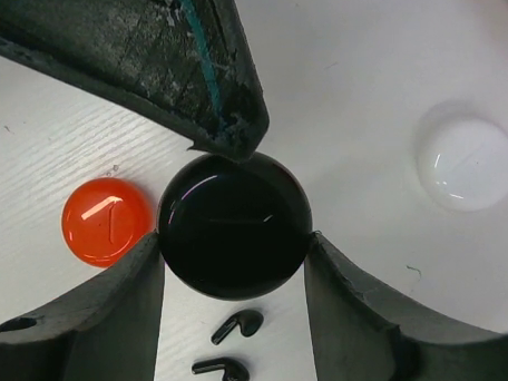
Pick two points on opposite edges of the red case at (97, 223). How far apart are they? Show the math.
Actual span ≈ 5.0 cm
Endpoints: (69, 249), (139, 187)
Span in pixels = √((139 - 69)² + (249 - 187)²) = 94 px
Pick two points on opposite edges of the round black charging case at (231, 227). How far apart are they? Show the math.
Actual span ≈ 4.6 cm
Endpoints: (158, 231), (310, 224)
Span in pixels = √((310 - 158)² + (231 - 224)²) = 152 px
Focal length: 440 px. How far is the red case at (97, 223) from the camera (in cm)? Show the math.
Depth = focal length × actual span / span in pixels = 440 × 5.0 / 94 = 23.4 cm
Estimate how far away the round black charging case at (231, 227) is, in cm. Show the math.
Depth = focal length × actual span / span in pixels = 440 × 4.6 / 152 = 13.3 cm
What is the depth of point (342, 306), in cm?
9.1
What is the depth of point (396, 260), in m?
0.241
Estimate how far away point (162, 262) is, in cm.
13.1
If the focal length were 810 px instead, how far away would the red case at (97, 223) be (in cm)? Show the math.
Depth = focal length × actual span / span in pixels = 810 × 5.0 / 94 = 43.1 cm
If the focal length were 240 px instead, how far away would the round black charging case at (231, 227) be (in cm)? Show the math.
Depth = focal length × actual span / span in pixels = 240 × 4.6 / 152 = 7.3 cm
